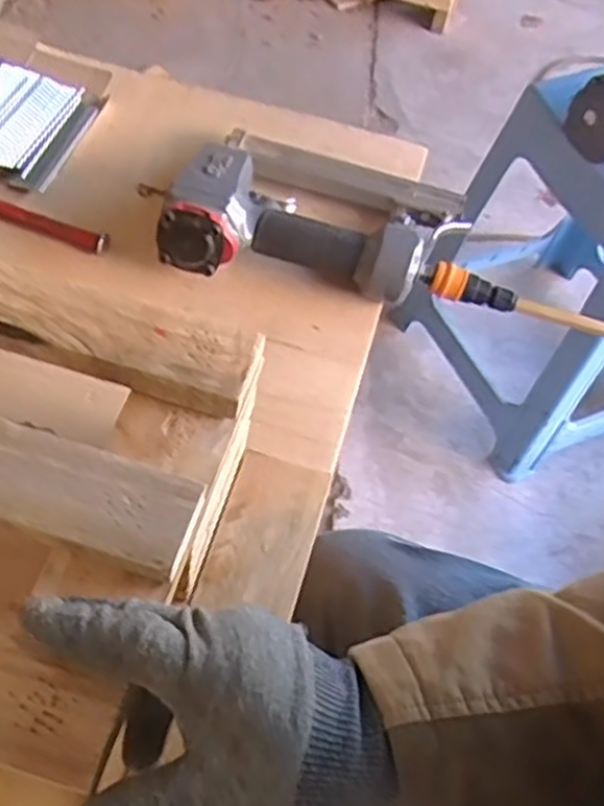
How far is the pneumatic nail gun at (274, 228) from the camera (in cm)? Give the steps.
Edges: (163, 194), (427, 268)
Real span ≈ 21.8 cm
Apparent span = √((427 − 163)² + (268 − 194)²) = 274 px
Focal length ≈ 770 px
Distance = focal length × real span / apparent span = 770 × 21.8 / 274 = 61.3 cm
